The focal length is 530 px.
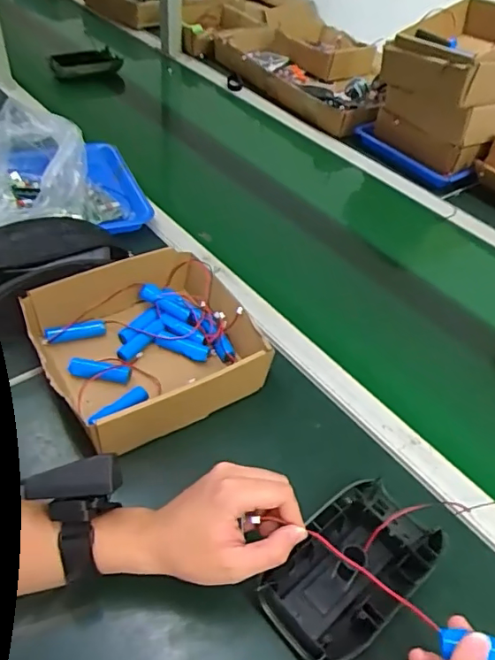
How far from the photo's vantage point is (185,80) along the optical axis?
4.429ft

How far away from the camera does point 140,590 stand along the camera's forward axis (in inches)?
17.18

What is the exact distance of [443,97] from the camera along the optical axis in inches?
36.03

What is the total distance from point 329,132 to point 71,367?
31.69 inches

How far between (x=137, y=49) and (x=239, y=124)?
15.84 inches

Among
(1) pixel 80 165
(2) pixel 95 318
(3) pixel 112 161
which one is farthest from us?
(3) pixel 112 161

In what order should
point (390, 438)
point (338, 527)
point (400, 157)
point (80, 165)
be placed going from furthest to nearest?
1. point (400, 157)
2. point (80, 165)
3. point (390, 438)
4. point (338, 527)

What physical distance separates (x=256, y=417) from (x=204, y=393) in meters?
0.077

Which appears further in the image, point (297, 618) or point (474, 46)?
point (474, 46)

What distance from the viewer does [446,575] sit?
46.9cm

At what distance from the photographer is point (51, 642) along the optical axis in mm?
405

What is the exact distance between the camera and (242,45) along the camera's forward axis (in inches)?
54.00

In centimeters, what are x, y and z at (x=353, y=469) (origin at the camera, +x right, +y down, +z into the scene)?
(10.9, 14.4, 54.8)

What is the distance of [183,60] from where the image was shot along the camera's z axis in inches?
52.48

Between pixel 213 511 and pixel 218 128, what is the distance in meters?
1.175

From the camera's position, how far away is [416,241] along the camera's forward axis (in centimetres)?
120.0

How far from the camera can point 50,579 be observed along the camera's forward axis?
0.421 meters

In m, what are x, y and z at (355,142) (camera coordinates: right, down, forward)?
(0.221, -0.382, 1.081)

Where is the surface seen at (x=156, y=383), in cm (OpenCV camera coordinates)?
(-10.3, 6.0, 59.7)

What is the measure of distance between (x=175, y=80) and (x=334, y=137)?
19.85 inches

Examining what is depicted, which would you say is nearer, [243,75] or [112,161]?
[112,161]

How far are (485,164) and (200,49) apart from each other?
761 millimetres

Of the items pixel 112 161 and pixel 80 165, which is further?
pixel 112 161
